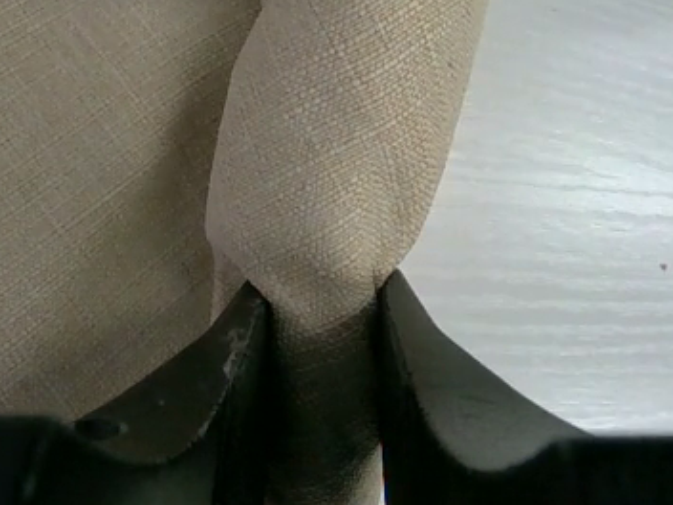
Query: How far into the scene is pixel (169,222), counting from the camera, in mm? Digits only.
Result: 149
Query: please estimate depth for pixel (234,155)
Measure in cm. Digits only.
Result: 12.8
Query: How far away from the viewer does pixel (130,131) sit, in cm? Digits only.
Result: 14.5
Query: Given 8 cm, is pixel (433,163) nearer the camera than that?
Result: No
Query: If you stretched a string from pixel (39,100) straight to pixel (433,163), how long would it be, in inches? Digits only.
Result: 2.9
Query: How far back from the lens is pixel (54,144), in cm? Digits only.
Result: 13.9
